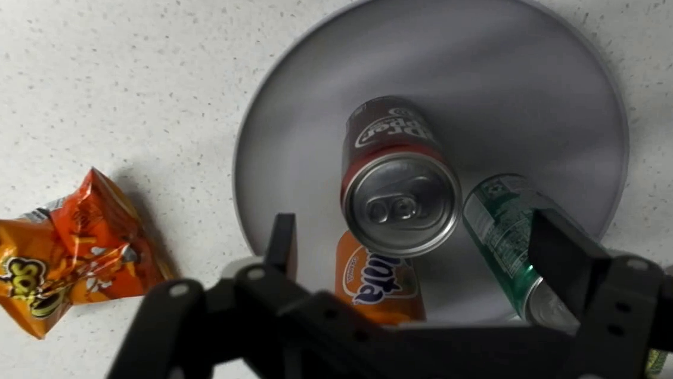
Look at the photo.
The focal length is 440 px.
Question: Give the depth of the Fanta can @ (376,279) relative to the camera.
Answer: 25.6 cm.

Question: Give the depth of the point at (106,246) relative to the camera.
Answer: 28.4 cm.

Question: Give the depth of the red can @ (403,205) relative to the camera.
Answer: 19.3 cm.

